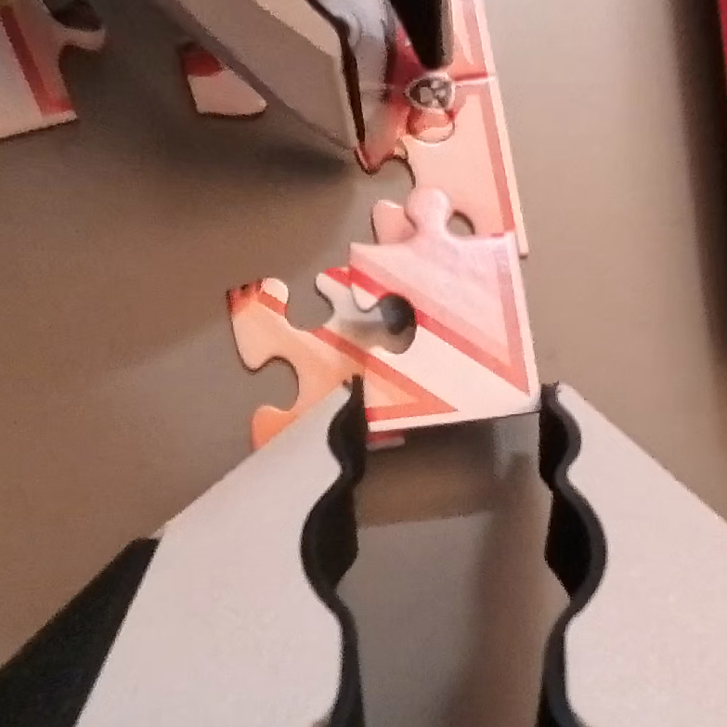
camera proximity the spot at pixel x=374, y=412 vs the spot at pixel x=577, y=701: the spot at pixel x=577, y=701
the spot at pixel x=707, y=61 observed depth: 17 cm
farther one between the spot at pixel x=586, y=376 and the spot at pixel x=701, y=639: the spot at pixel x=586, y=376
range to the spot at pixel x=333, y=295: 17 cm
the spot at pixel x=701, y=639 → the spot at pixel x=586, y=376 length: 10 cm
the spot at pixel x=138, y=351 depth from viewpoint: 17 cm
d(the spot at pixel x=374, y=412, the spot at pixel x=138, y=351): 5 cm
